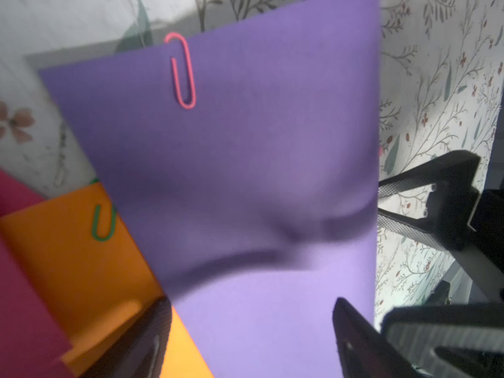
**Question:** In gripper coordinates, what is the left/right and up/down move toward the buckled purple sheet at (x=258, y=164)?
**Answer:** right: 0.4 cm, then up: 5.3 cm

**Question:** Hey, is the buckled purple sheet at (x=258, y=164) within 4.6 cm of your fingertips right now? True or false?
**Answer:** false

